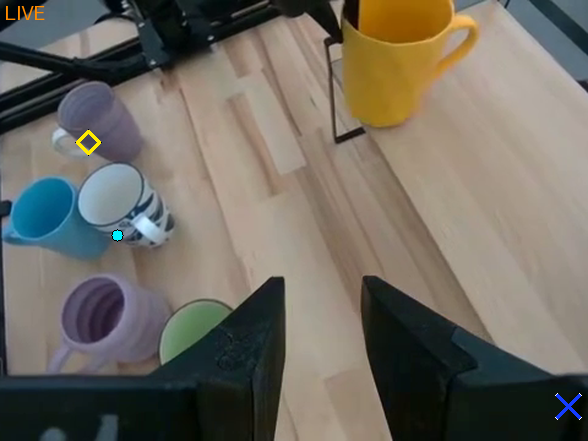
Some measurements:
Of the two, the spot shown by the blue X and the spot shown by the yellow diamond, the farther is the spot shown by the yellow diamond.
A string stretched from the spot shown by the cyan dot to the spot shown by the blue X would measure 0.496 m.
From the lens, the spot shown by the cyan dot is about 0.473 m away.
